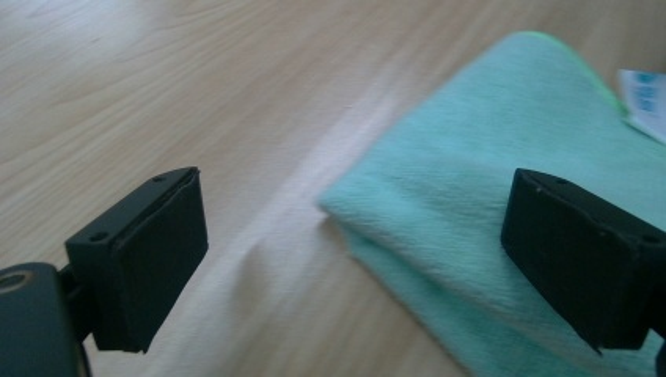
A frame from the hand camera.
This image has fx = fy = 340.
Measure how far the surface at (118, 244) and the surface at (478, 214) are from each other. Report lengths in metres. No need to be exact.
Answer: about 0.09 metres
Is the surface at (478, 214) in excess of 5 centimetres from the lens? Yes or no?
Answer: yes
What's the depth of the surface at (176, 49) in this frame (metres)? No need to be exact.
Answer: about 0.17 metres
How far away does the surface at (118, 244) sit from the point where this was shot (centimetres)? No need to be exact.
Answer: about 6 centimetres
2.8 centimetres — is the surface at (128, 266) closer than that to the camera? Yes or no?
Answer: no
